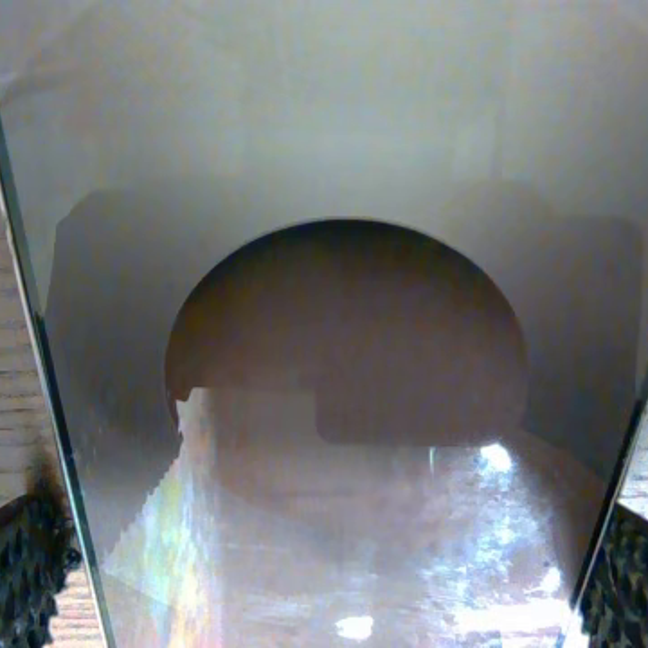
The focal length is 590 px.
fingertip move to the phone = right: 0.004 m / up: 0.055 m / back: 0.003 m
